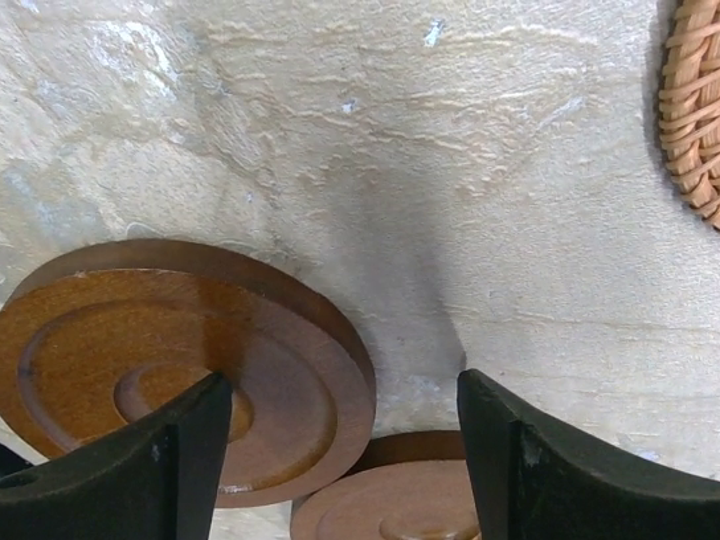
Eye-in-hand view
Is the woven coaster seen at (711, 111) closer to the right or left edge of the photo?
Right.
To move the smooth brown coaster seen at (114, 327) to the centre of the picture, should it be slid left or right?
Right.
